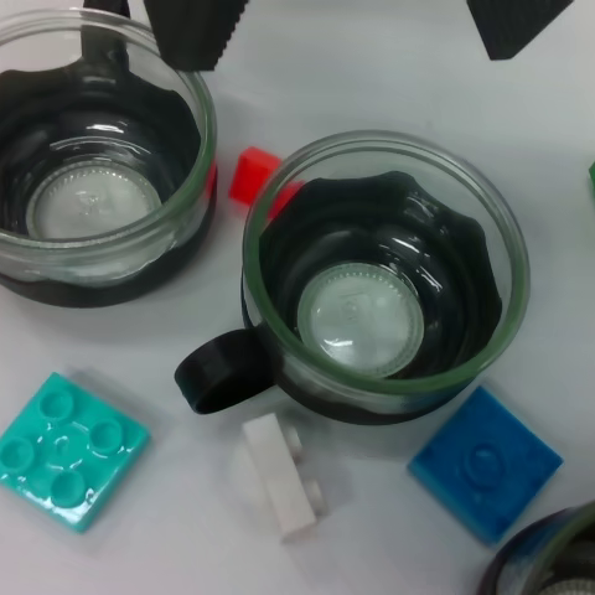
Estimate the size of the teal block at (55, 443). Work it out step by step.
Actual size: about 3.1 cm
Edge pixels: (17, 417), (116, 486)
Size in the image = sqrt((116 - 17)^2 + (486 - 417)^2) = 121 px
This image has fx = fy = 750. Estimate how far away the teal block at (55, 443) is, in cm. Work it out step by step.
Depth = focal length * actual size / size in the image = 750 * 3.1 / 121 = 19.2 cm
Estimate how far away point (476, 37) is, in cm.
28.2
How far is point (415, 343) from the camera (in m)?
0.230
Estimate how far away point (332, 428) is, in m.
0.217
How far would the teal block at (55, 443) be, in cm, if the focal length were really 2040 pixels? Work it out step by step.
Depth = focal length * actual size / size in the image = 2040 * 3.1 / 121 = 52.3 cm
